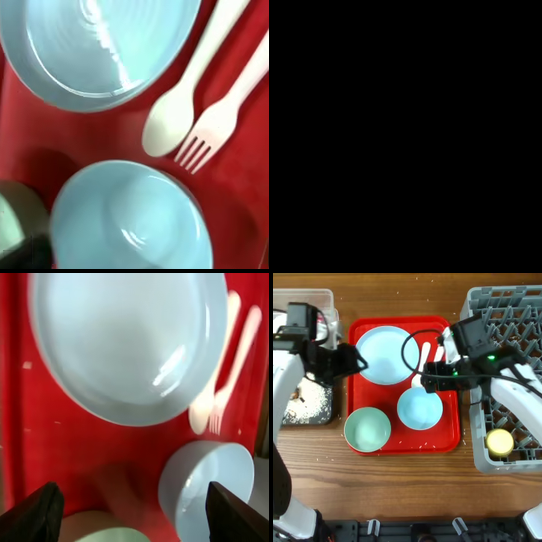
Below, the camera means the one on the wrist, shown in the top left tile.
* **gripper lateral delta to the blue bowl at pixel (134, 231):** left: 2.2 centimeters
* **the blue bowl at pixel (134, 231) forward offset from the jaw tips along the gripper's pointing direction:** 10.3 centimeters
